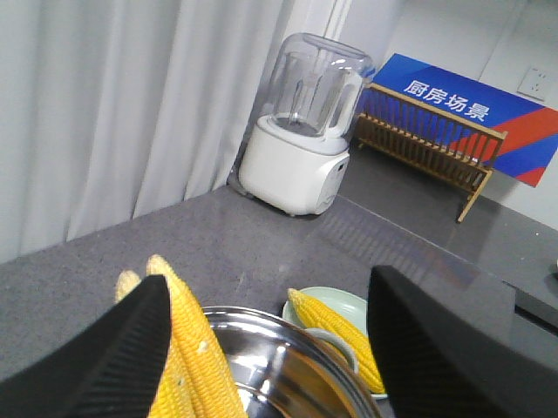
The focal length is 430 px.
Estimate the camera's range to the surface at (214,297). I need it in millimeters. about 658 mm
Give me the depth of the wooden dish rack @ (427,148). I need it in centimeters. about 131.7 cm
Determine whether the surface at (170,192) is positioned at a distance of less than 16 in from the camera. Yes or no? no
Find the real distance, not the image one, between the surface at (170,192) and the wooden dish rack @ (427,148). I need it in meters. about 0.844 m
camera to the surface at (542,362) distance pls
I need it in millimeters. about 850 mm
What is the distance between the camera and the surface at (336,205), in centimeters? about 106.1 cm
